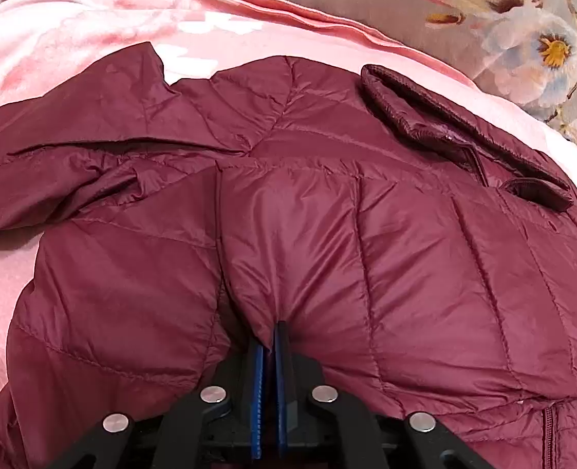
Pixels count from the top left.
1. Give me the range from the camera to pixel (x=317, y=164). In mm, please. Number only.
171
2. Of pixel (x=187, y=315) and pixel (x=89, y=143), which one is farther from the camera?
pixel (x=89, y=143)
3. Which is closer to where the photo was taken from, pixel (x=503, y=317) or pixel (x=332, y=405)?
pixel (x=332, y=405)
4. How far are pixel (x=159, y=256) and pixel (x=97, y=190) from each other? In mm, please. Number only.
50
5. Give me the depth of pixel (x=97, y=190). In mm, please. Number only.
127
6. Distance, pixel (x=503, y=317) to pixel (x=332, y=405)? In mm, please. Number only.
105
